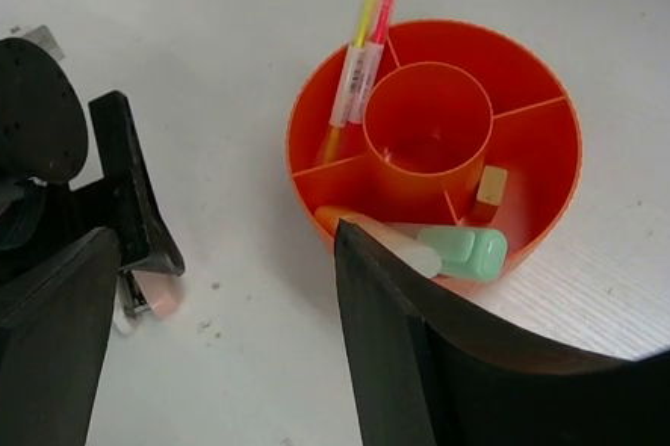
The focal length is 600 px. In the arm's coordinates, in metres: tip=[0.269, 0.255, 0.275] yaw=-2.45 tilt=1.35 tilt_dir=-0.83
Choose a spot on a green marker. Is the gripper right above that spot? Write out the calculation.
Green marker: at (465, 250)
Where the gripper would land: (337, 373)
Gap right in the picture ~ 0.071 m
Gap up in the picture ~ 0.031 m
Picture right, in the arm's axes = (cos(yaw), sin(yaw)) = (cos(-2.45), sin(-2.45)) = (-0.770, -0.638)
Picture up, in the arm's axes = (-sin(yaw), cos(yaw)) = (0.638, -0.770)
Move = gap right * picture right + gap up * picture up = 0.071 * (-0.770, -0.638) + 0.031 * (0.638, -0.770) = (-0.035, -0.069) m
Target = tip + move = (0.269, 0.255) + (-0.035, -0.069) = (0.234, 0.186) m
Distance to move = sqrt((-0.035)**2 + (-0.069)**2) = 0.077 m
Lined up (within 0.02 m)? 0.077 >= 0.02, so no
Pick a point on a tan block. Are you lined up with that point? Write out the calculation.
Tan block: at (492, 191)
Where the gripper would land: (337, 373)
Gap right in the picture ~ 0.098 m
Gap up in the picture ~ 0.082 m
Picture right, in the arm's axes = (cos(yaw), sin(yaw)) = (cos(-2.45), sin(-2.45)) = (-0.770, -0.638)
Picture up, in the arm's axes = (-sin(yaw), cos(yaw)) = (0.638, -0.770)
Move = gap right * picture right + gap up * picture up = 0.098 * (-0.770, -0.638) + 0.082 * (0.638, -0.770) = (-0.023, -0.126) m
Target = tip + move = (0.269, 0.255) + (-0.023, -0.126) = (0.246, 0.129) m
Distance to move = sqrt((-0.023)**2 + (-0.126)**2) = 0.128 m
Lined up (within 0.02 m)? 0.128 >= 0.02, so no
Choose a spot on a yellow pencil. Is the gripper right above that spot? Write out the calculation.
Yellow pencil: at (348, 79)
Where the gripper would land: (337, 373)
Gap right in the picture ~ 0.029 m
Gap up in the picture ~ 0.148 m
Picture right, in the arm's axes = (cos(yaw), sin(yaw)) = (cos(-2.45), sin(-2.45)) = (-0.770, -0.638)
Picture up, in the arm's axes = (-sin(yaw), cos(yaw)) = (0.638, -0.770)
Move = gap right * picture right + gap up * picture up = 0.029 * (-0.770, -0.638) + 0.148 * (0.638, -0.770) = (0.072, -0.132) m
Target = tip + move = (0.269, 0.255) + (0.072, -0.132) = (0.341, 0.123) m
Distance to move = sqrt(0.072**2 + (-0.132)**2) = 0.150 m
Lined up (within 0.02 m)? 0.150 >= 0.02, so no
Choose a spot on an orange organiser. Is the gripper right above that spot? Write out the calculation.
Orange organiser: at (534, 185)
Where the gripper would land: (337, 373)
Gap right in the picture ~ 0.123 m
Gap up in the picture ~ 0.087 m
Picture right, in the arm's axes = (cos(yaw), sin(yaw)) = (cos(-2.45), sin(-2.45)) = (-0.770, -0.638)
Picture up, in the arm's axes = (-sin(yaw), cos(yaw)) = (0.638, -0.770)
Move = gap right * picture right + gap up * picture up = 0.123 * (-0.770, -0.638) + 0.087 * (0.638, -0.770) = (-0.039, -0.145) m
Target = tip + move = (0.269, 0.255) + (-0.039, -0.145) = (0.230, 0.110) m
Distance to move = sqrt((-0.039)**2 + (-0.145)**2) = 0.150 m
Lined up (within 0.02 m)? 0.150 >= 0.02, so no
